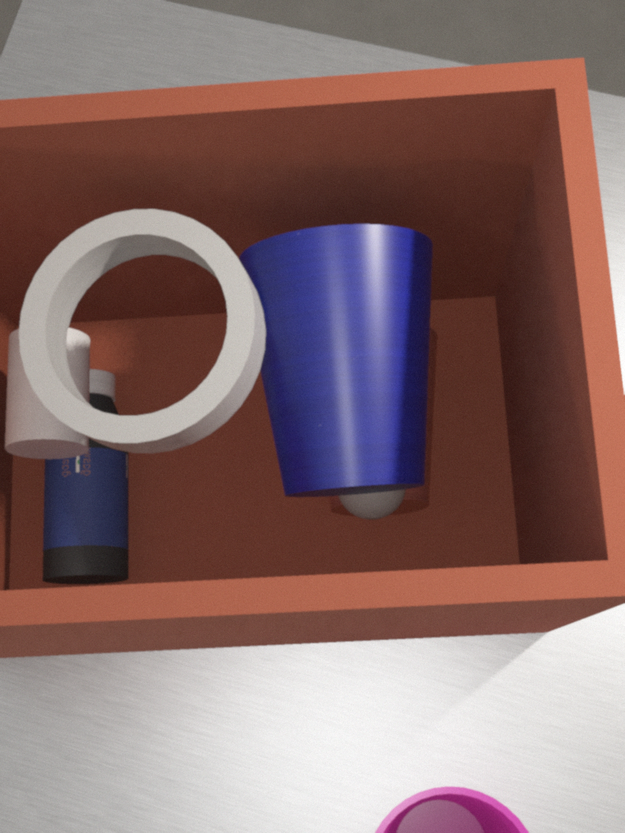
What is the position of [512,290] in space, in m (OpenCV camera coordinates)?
(0.101, -0.064, 0.542)

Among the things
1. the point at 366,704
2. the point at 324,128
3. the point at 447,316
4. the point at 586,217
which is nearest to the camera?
the point at 586,217

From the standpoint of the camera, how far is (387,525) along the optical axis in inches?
22.91

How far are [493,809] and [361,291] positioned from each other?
0.753ft

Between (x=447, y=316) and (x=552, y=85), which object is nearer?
(x=552, y=85)

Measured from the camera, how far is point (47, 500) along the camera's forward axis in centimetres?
55.9

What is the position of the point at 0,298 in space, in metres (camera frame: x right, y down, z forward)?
(-0.169, -0.064, 0.582)

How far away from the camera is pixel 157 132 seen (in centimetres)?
42.0

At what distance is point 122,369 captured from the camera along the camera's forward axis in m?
0.614

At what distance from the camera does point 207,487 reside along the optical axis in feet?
1.946

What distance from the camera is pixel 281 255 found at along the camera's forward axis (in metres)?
0.441

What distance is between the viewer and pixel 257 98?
1.338 ft

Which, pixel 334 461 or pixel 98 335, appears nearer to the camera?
pixel 334 461

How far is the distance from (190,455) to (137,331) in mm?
80

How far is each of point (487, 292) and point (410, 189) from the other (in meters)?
0.142

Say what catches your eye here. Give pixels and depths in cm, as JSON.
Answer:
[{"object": "cup", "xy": [346, 355], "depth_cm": 43.3}]

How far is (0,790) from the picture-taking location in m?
0.562

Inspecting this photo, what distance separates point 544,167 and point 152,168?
16.1 centimetres
